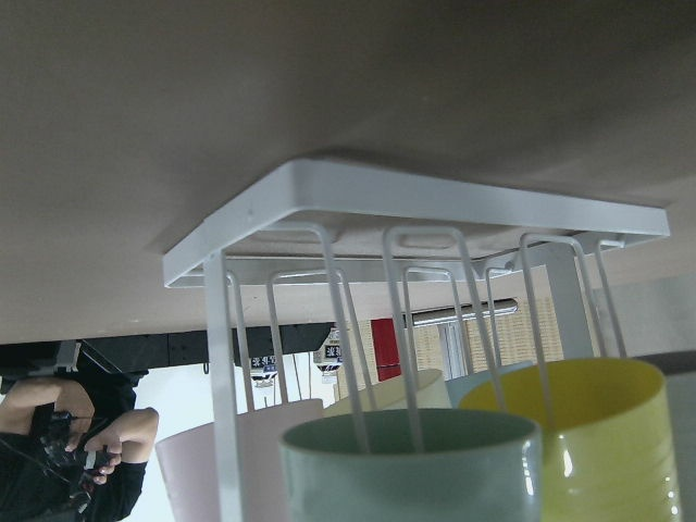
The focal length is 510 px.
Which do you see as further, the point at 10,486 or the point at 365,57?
the point at 10,486

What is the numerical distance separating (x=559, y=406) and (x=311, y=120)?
0.572 feet

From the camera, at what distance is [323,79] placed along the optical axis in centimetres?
10.2

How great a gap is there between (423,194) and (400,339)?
5.2 cm

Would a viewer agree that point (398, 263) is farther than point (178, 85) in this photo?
Yes

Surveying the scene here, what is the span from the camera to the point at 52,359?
63.1cm

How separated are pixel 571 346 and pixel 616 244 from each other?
62mm

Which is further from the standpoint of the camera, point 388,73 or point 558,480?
point 558,480

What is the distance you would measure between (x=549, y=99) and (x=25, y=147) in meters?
0.124

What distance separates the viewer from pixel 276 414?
210mm

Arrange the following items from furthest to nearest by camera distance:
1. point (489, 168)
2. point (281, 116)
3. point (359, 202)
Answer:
point (489, 168), point (359, 202), point (281, 116)

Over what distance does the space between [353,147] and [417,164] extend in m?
0.028

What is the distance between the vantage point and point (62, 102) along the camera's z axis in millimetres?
99

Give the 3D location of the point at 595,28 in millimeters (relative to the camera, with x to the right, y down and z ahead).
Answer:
(46, -44, 95)

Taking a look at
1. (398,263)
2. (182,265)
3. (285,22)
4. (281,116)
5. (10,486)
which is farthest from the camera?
(10,486)

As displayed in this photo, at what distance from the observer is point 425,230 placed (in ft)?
0.701

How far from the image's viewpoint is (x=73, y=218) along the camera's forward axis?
17.0cm

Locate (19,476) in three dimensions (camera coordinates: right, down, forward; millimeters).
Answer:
(-912, 589, 1390)

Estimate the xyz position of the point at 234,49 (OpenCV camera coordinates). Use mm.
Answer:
(-20, -38, 89)

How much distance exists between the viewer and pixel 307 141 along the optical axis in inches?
5.16

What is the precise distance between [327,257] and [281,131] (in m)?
0.056

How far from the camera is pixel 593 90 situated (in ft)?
0.394

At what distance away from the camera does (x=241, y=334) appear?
0.224 meters
